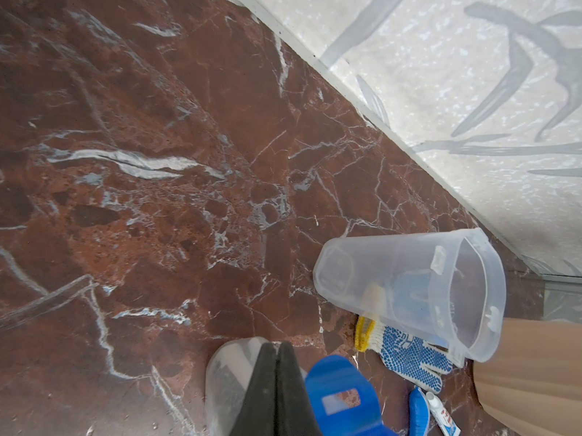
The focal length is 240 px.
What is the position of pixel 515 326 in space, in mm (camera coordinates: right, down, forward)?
(366, 166, 425)

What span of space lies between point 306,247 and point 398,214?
0.547 ft

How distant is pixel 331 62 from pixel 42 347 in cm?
38.7

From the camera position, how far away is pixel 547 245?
0.572m

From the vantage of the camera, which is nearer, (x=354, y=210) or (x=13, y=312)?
(x=13, y=312)

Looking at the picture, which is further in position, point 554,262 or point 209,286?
point 554,262

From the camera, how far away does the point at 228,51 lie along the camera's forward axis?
23.7 cm

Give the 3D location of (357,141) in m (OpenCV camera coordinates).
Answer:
(0.086, -0.095, 0.327)

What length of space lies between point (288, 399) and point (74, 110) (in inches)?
8.73

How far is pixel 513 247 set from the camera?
1.872 feet

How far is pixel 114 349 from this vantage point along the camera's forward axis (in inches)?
6.72

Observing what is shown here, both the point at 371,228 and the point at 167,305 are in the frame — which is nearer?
the point at 167,305

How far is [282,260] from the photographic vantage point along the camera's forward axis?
0.829ft

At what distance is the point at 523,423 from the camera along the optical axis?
0.375 meters

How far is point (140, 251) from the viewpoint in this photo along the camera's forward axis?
0.184 m

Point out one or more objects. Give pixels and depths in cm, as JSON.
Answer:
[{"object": "lid latch", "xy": [339, 396], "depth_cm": 10.1}, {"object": "blue toothbrush", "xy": [418, 411], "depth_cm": 33.0}]

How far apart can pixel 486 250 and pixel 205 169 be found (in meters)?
0.234

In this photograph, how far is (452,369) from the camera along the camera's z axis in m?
0.407
